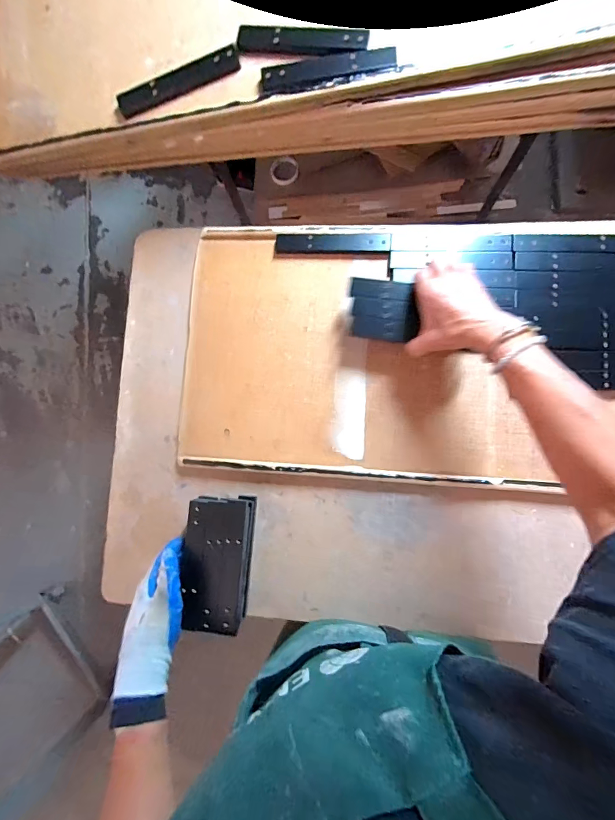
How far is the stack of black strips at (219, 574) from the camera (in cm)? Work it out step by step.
Edge pixels: (223, 497), (211, 634)
Actual span ≈ 21.1 cm
Apparent span = √((223 − 211)² + (634 − 497)²) = 138 px
Focal length ≈ 370 px
Distance from the camera = focal length × actual span / apparent span = 370 × 21.1 / 138 = 56.6 cm
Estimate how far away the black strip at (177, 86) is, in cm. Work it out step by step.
Edge pixels: (117, 110), (239, 55)
Actual span ≈ 18.9 cm
Apparent span = √((239 − 117)² + (110 − 55)²) = 134 px
Distance from the camera = focal length × actual span / apparent span = 370 × 18.9 / 134 = 52.2 cm
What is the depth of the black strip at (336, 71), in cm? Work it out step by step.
Edge pixels: (258, 85), (396, 54)
Actual span ≈ 19.0 cm
Apparent span = √((396 − 258)² + (85 − 54)²) = 141 px
Distance from the camera = focal length × actual span / apparent span = 370 × 19.0 / 141 = 49.9 cm
